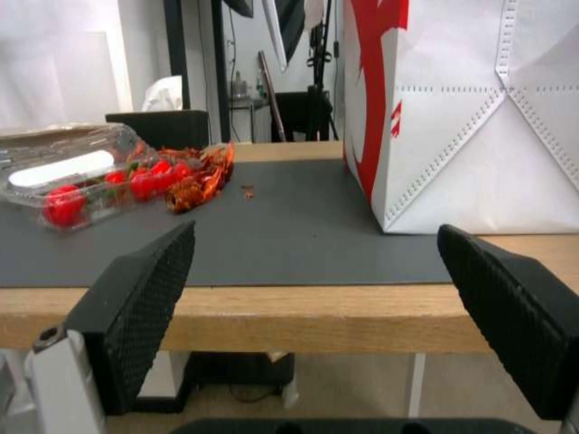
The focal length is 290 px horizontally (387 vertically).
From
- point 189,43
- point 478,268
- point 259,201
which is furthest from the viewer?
point 189,43

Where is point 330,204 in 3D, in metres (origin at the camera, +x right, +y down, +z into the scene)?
(0.046, -0.011, 0.337)

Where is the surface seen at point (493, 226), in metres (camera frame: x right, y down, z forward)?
(0.173, 0.007, 0.249)

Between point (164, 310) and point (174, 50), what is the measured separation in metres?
0.98

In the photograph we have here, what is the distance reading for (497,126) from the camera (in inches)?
9.20

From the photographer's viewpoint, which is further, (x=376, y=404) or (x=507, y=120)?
(x=376, y=404)

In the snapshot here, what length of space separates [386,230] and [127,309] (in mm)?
219

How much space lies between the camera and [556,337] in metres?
0.07

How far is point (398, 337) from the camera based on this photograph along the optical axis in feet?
0.55

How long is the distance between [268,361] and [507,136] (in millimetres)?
1169

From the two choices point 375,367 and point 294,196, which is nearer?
point 294,196

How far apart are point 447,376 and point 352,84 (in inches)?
47.30

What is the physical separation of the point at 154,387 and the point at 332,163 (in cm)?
100.9

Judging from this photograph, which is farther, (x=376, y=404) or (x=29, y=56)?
(x=376, y=404)

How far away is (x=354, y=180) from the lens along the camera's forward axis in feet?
1.38

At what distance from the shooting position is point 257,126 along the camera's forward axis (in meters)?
2.19

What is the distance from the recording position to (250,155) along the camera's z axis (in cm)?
67.6

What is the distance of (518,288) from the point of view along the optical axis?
0.268 feet

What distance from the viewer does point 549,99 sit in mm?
227

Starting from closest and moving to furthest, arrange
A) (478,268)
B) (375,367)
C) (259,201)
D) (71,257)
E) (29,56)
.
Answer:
(478,268)
(71,257)
(259,201)
(29,56)
(375,367)

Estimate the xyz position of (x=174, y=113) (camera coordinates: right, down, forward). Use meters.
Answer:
(-0.286, -0.192, 0.728)

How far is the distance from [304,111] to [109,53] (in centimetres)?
215.1

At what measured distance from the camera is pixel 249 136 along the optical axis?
196.7 centimetres
